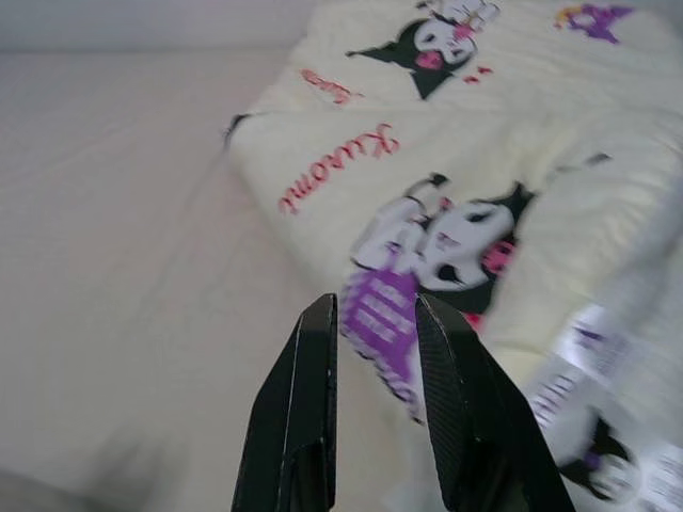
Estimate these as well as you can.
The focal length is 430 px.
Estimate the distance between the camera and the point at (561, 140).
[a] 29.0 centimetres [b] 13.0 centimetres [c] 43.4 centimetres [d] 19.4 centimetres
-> c
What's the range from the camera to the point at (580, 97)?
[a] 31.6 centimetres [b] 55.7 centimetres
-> b
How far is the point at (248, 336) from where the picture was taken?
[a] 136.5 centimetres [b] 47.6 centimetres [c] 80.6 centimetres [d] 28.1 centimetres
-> b
